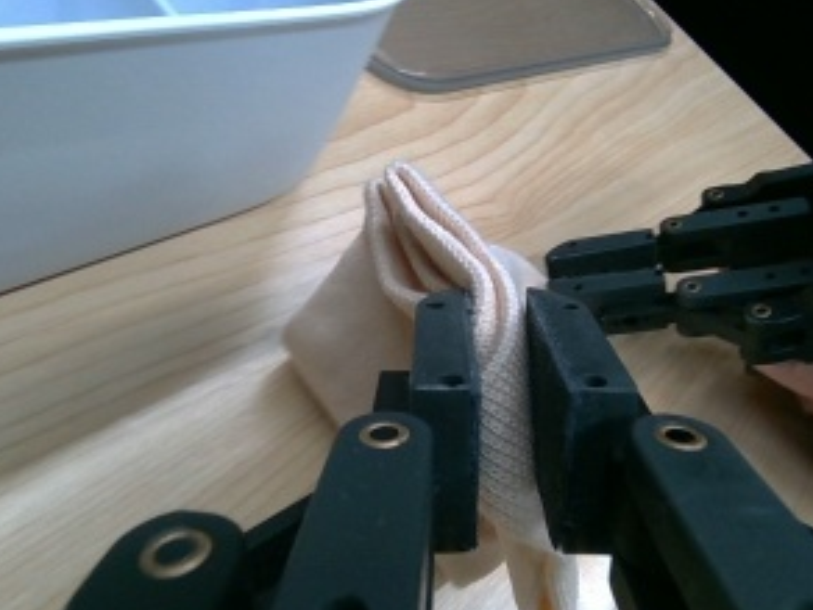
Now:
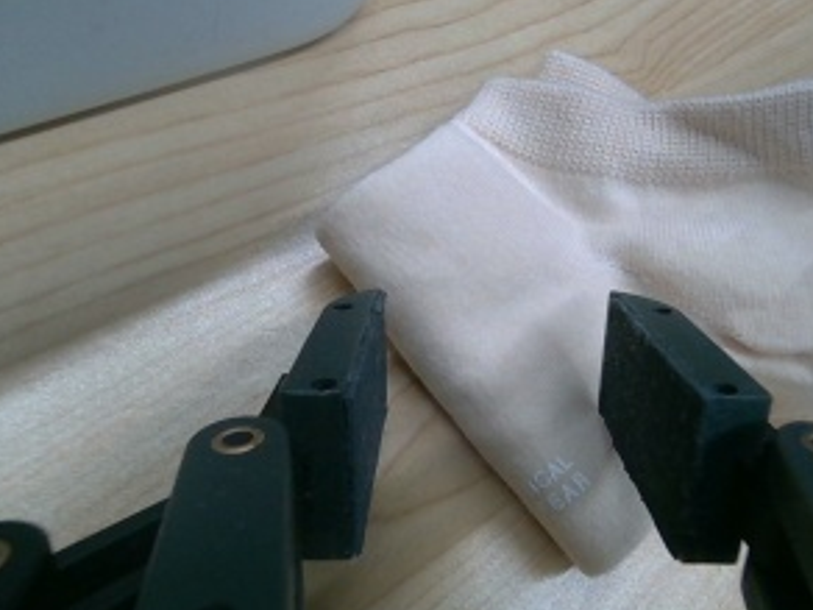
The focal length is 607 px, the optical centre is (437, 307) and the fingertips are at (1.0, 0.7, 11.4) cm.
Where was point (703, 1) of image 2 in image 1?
[555, 159]
